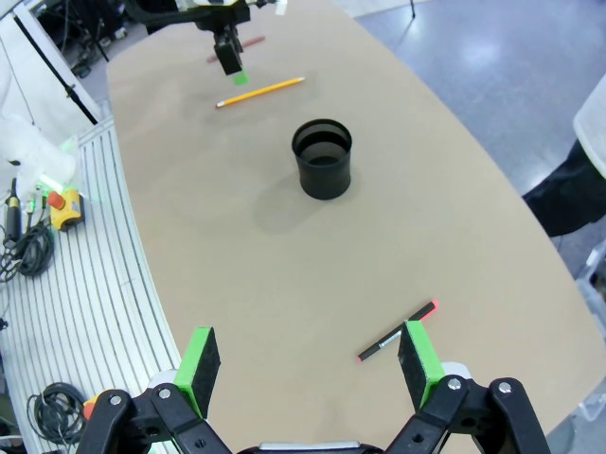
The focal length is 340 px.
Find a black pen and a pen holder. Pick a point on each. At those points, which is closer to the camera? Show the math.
Black pen: pixel (426, 311), depth ≈ 44.8 cm
Pen holder: pixel (323, 141), depth ≈ 51.2 cm
Depths: 44.8 < 51.2
Closer: black pen
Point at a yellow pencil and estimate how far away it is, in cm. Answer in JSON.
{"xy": [299, 79], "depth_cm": 63.1}
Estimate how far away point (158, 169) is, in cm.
59.3
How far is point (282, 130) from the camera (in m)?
0.592
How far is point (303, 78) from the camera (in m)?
0.633
